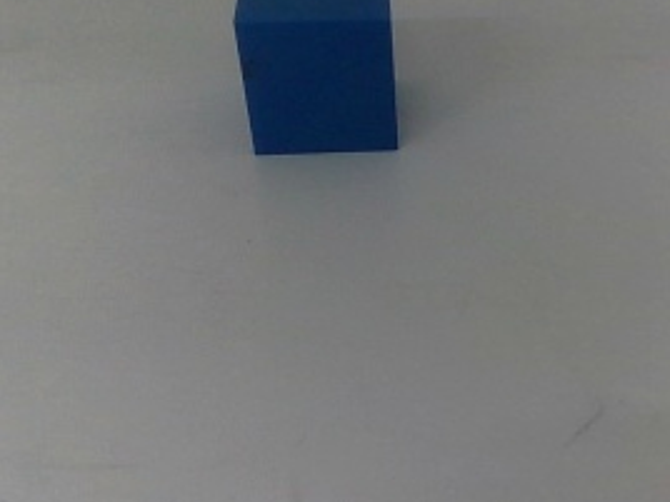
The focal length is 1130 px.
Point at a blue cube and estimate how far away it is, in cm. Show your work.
Pixel: (321, 53)
Edges: (239, 56), (391, 51)
Span in the image = sqrt((391 - 239)^2 + (56 - 51)^2) = 152 px
True span ≈ 5.0 cm
Distance from the camera = focal length * true span / span in the image = 1130 * 5.0 / 152 = 37.2 cm
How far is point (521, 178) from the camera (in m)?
0.383
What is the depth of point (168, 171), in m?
0.387
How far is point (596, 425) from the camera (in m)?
0.293
